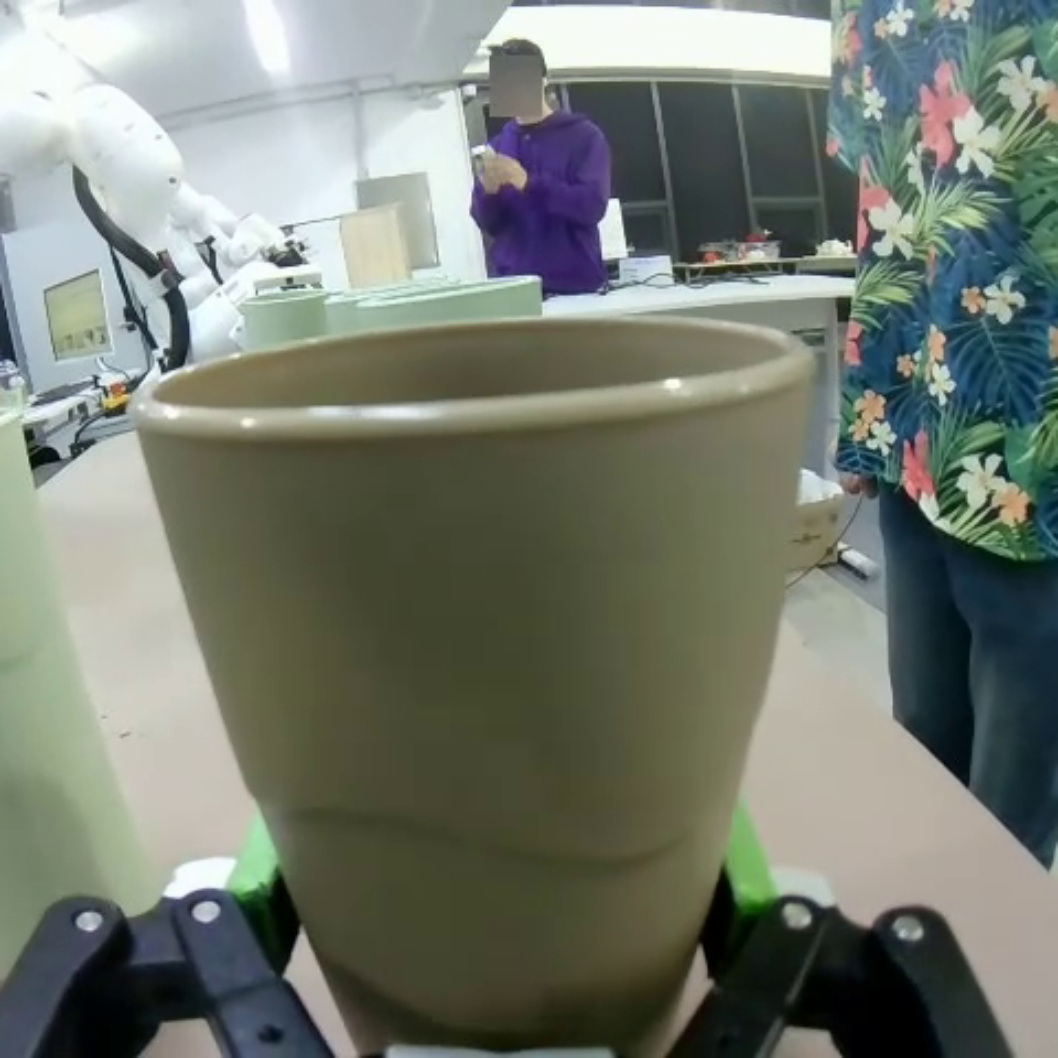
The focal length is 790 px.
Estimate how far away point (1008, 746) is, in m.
0.587
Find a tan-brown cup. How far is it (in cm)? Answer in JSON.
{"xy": [481, 560], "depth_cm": 6.1}
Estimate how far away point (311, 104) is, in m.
5.357
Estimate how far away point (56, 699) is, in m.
0.167
